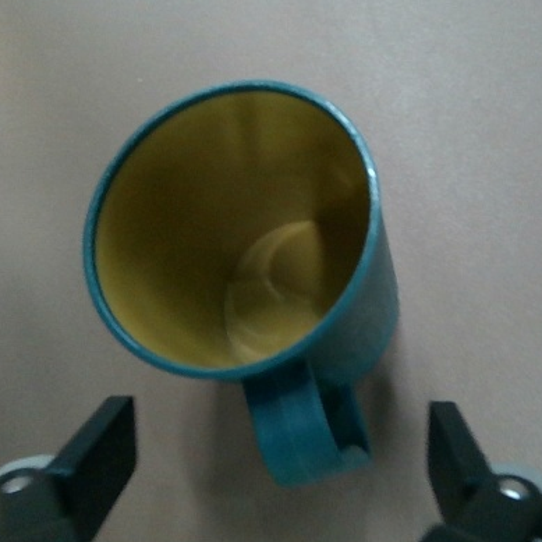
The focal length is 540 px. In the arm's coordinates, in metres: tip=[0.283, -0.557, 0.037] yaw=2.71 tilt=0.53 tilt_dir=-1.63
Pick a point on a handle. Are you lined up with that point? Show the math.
Handle: pixel (310, 425)
Going straight down, the gripper lands at: (313, 437)
Error right in the image ~ 0.019 m
Error up in the image ~ 0.000 m
Image right, in the arm's axes = (cos(yaw), sin(yaw)) = (cos(2.71), sin(2.71)) = (-0.908, 0.418)
Image up, in the arm's axes = (-sin(yaw), cos(yaw)) = (-0.418, -0.908)
Move = error right * image right + error up * image up = 0.019 * (-0.908, 0.418) + 0.000 * (-0.418, -0.908) = (-0.017, 0.008) m
Goal = tip + move = (0.283, -0.557) + (-0.017, 0.008) = (0.266, -0.549) m
Distance to move = sqrt((-0.017)**2 + 0.008**2) = 0.019 m
Lined up (within 0.02 m)? 0.019 < 0.02, so yes
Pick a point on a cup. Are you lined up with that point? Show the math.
Cup: pixel (238, 265)
Going straight down, the gripper lands at: (313, 437)
Error right in the image ~ -0.031 m
Error up in the image ~ 0.069 m
Image right, in the arm's axes = (cos(yaw), sin(yaw)) = (cos(2.71), sin(2.71)) = (-0.908, 0.418)
Image up, in the arm's axes = (-sin(yaw), cos(yaw)) = (-0.418, -0.908)
Move = error right * image right + error up * image up = -0.031 * (-0.908, 0.418) + 0.069 * (-0.418, -0.908) = (-0.001, -0.076) m
Goal = tip + move = (0.283, -0.557) + (-0.001, -0.076) = (0.282, -0.633) m
Distance to move = sqrt((-0.001)**2 + (-0.076)**2) = 0.076 m
Lined up (within 0.02 m)? 0.076 >= 0.02, so no
